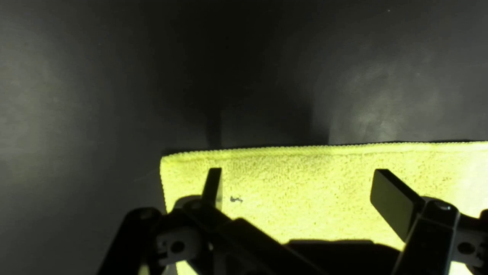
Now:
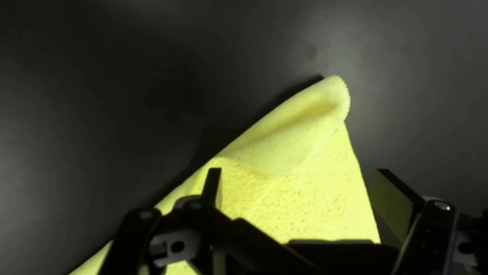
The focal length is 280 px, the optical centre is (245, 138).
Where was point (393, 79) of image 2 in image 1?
out of view
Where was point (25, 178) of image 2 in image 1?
hidden
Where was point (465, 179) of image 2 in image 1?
out of view
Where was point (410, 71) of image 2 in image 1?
out of view
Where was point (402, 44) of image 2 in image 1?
out of view
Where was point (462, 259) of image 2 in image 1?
on the gripper
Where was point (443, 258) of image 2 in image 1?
on the gripper
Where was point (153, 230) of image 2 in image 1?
on the gripper
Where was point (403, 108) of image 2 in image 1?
out of view
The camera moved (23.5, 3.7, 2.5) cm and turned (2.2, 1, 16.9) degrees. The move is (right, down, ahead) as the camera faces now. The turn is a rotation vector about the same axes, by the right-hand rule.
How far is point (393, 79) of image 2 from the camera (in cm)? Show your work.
In image 1: out of view, so can't triangulate
Depth by eye ≈ 22.4 cm
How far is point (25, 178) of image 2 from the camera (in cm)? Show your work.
In image 1: hidden, so can't triangulate
Depth by eye ≈ 18.5 cm
